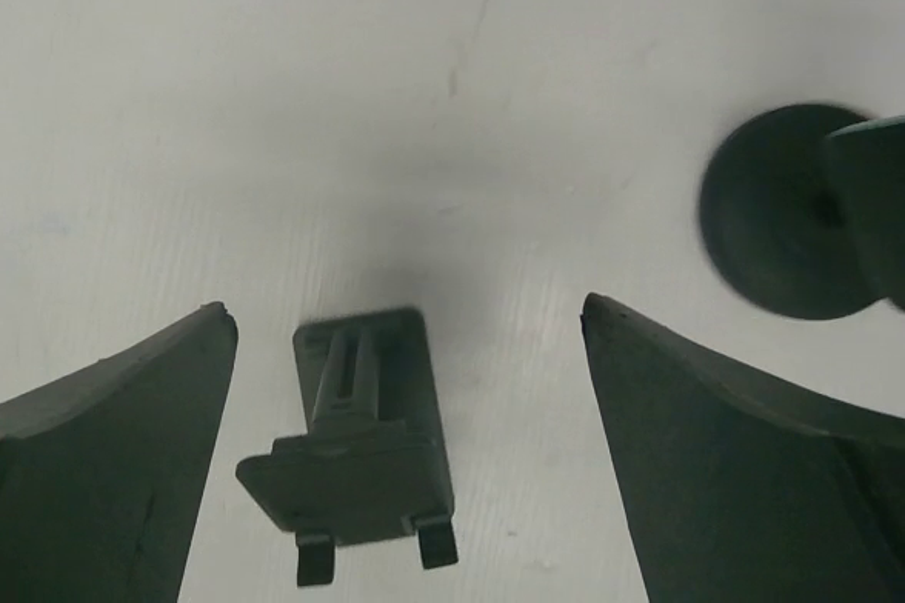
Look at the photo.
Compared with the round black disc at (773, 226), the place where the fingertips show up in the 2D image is lower.
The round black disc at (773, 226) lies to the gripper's right.
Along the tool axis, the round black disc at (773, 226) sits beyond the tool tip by 11 cm.
